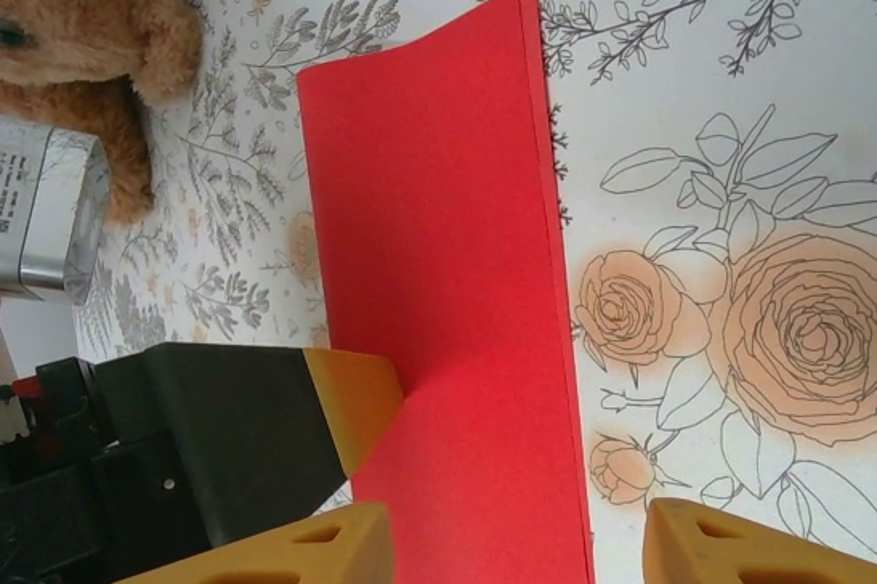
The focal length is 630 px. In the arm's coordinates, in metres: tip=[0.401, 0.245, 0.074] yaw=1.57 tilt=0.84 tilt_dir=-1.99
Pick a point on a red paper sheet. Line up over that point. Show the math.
Red paper sheet: at (428, 150)
Going straight down, the gripper lands at: (712, 435)
Offset right in the image ≈ -0.090 m
Offset up in the image ≈ 0.064 m
Image right, in the arm's axes = (cos(yaw), sin(yaw)) = (cos(1.57), sin(1.57)) = (0.001, 1.000)
Image up, in the arm's axes = (-sin(yaw), cos(yaw)) = (-1.000, 0.001)
Move = offset right * image right + offset up * image up = -0.090 * (0.001, 1.000) + 0.064 * (-1.000, 0.001) = (-0.064, -0.090) m
Target = tip + move = (0.401, 0.245) + (-0.064, -0.090) = (0.337, 0.155) m
Length of the move = sqrt((-0.064)^2 + (-0.090)^2) = 0.110 m
Lined up already (within 0.02 m)? 0.110 >= 0.02, so no
